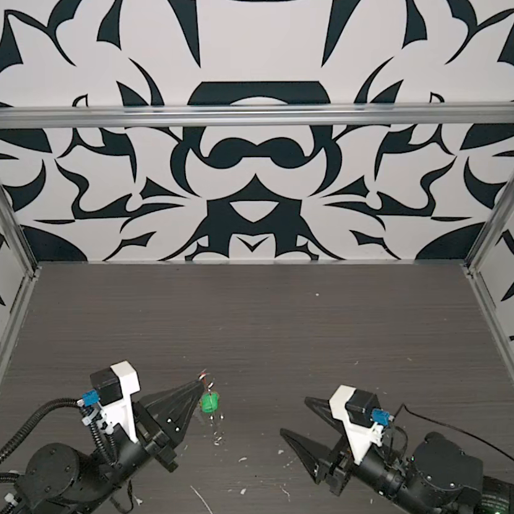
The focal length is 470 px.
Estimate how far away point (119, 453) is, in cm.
55.8
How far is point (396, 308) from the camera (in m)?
1.148
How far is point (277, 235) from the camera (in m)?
1.221
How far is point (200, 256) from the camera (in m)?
1.255
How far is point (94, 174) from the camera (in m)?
1.079
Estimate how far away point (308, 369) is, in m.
1.024
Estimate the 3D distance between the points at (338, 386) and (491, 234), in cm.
86.5
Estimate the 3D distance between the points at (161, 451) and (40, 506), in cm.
13.5
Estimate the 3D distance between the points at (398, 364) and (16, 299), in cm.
96.0
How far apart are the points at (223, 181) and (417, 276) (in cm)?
57.3
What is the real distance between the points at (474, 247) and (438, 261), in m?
0.093
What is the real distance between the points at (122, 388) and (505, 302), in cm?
102.9
